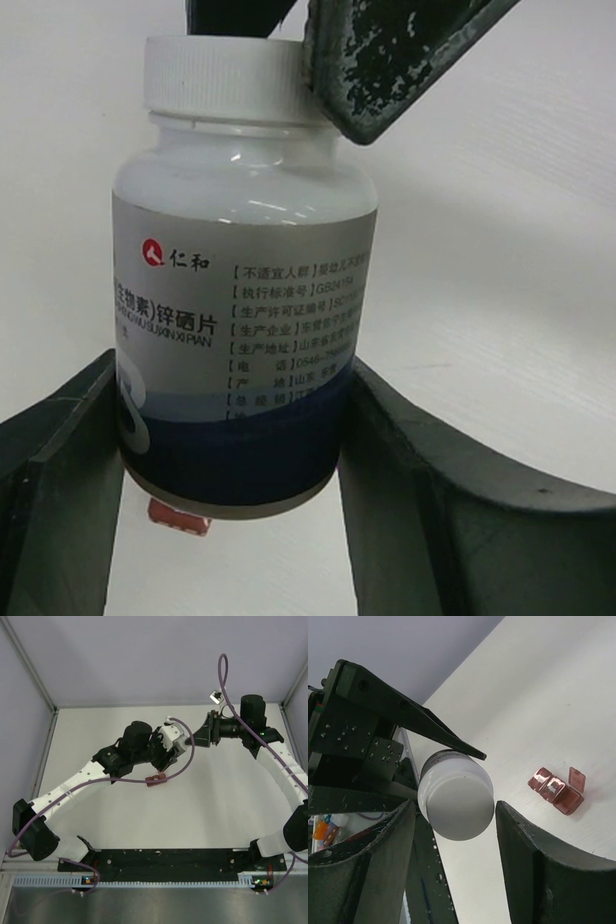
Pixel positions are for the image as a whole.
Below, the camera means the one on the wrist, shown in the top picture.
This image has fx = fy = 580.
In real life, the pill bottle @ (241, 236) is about 85mm long.
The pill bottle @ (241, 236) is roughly 45mm across.
